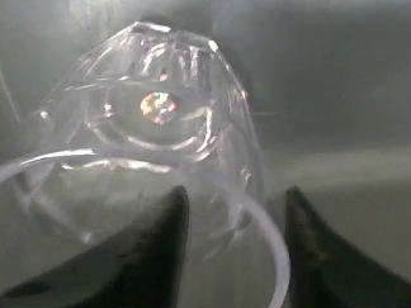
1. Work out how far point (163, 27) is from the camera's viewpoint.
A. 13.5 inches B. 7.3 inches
B
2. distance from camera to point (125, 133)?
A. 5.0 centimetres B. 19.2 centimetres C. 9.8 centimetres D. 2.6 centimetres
B
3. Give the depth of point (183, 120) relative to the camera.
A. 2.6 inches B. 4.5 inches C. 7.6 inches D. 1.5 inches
C
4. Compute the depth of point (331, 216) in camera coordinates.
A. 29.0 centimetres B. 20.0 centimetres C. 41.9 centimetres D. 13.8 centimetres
B
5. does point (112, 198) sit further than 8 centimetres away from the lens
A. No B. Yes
B
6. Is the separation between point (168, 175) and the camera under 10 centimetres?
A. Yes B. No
B
